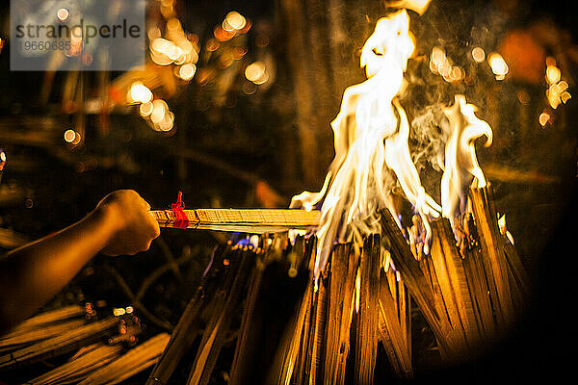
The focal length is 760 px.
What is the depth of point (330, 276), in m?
0.996
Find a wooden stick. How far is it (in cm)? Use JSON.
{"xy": [241, 218], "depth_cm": 98.3}
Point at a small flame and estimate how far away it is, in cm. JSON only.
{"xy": [461, 157], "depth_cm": 116.3}
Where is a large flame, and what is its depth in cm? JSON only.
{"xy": [389, 150], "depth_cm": 116.3}
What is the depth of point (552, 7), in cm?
116.0
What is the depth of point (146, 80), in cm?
121.9
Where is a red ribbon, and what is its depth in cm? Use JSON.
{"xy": [179, 213], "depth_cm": 96.2}
